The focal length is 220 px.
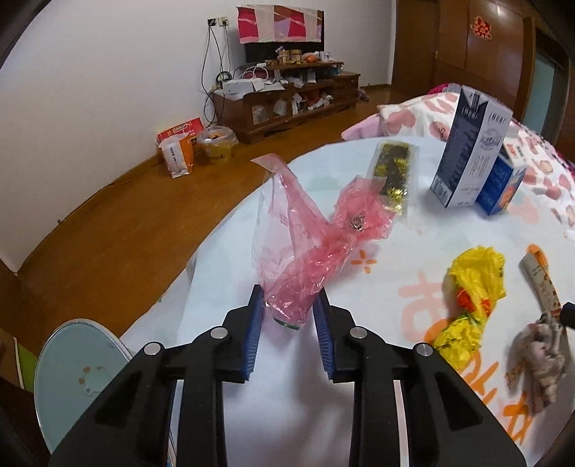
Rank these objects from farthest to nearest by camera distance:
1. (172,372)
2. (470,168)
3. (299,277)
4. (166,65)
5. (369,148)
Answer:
(166,65), (369,148), (470,168), (299,277), (172,372)

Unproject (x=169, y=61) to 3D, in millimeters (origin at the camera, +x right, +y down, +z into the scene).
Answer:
(-856, -1260, 1091)

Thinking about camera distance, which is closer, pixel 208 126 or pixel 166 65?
pixel 166 65

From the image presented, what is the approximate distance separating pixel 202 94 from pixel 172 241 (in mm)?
1242

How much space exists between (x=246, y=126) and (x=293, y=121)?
1.493 feet

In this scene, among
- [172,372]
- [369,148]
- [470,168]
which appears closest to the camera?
[172,372]

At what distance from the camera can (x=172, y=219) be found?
112.0 centimetres

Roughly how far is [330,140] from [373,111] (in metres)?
1.06

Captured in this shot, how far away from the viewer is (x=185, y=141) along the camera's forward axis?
126.8 cm

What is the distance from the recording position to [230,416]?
0.09 metres

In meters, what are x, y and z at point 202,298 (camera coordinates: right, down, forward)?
(-0.058, 0.045, 0.142)

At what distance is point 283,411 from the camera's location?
93 millimetres

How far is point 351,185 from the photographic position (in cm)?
15.2

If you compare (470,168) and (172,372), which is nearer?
(172,372)

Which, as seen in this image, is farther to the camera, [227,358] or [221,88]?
[221,88]

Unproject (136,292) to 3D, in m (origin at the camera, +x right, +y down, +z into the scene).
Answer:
(-0.703, 0.271, 0.840)

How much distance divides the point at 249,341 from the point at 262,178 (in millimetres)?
1284

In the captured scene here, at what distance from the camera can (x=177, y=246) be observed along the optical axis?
3.296ft

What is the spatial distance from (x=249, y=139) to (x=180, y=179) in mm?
574

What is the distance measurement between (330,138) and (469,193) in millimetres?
1611

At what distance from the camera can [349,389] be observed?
0.331 feet

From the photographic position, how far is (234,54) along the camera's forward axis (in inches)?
53.69

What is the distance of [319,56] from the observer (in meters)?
1.52
